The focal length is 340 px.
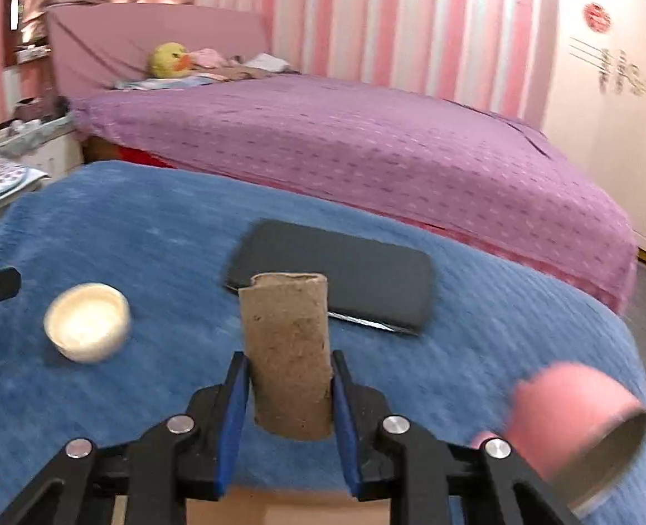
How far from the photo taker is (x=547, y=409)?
12.9cm

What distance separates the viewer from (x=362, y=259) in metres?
0.265

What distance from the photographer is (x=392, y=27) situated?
7.151 feet

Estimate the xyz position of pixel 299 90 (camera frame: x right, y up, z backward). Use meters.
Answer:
(-0.092, 0.793, -1.444)

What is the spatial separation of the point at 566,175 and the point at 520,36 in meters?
1.927

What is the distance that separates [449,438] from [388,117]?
1013 mm

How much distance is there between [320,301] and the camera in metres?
0.102

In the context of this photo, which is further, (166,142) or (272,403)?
(166,142)

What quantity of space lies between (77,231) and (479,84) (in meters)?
2.743

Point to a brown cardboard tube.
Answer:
(287, 350)

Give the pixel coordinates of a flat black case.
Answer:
(340, 284)

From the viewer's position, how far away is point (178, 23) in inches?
63.53

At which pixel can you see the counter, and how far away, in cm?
[508,350], 22.1 cm

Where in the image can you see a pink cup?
(569, 423)

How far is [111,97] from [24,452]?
148.0 centimetres

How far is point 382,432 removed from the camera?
7.2 cm

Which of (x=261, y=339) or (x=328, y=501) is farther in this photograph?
(x=328, y=501)

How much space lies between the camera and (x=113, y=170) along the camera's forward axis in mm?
393

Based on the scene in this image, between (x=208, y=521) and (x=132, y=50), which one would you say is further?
(x=132, y=50)

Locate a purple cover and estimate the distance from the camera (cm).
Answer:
(369, 144), 82.3 cm

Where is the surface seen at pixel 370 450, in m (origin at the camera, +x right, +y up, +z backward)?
(0.012, -0.043, -0.071)

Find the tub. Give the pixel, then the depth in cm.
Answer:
(87, 323), 18.9 cm

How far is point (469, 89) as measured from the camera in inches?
87.92
